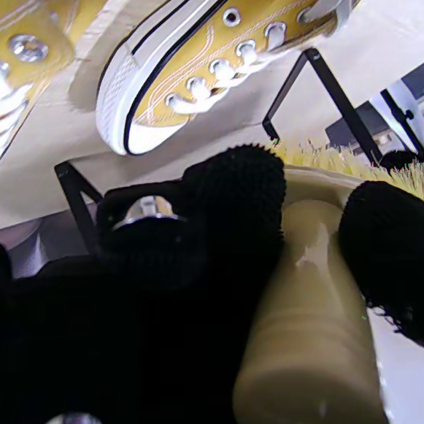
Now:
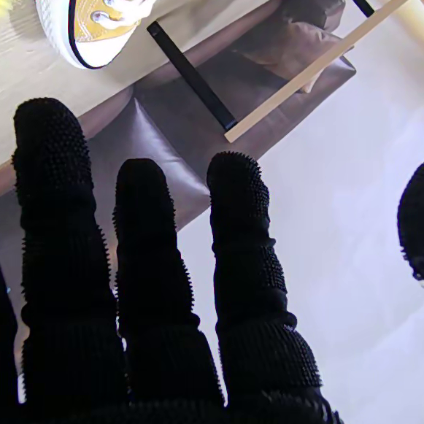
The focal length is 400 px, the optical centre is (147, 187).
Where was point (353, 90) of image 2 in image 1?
hidden
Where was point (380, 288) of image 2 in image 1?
out of view
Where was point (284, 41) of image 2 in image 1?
hidden
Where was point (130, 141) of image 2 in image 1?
hidden
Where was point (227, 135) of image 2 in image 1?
hidden
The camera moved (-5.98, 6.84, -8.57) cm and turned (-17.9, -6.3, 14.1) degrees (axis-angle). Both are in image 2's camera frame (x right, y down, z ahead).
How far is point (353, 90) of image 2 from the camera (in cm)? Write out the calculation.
Match in image 1: hidden, so can't triangulate
Depth ≈ 74.6 cm
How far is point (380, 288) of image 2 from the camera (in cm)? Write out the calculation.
Match in image 1: out of view, so can't triangulate
Depth ≈ 62.3 cm
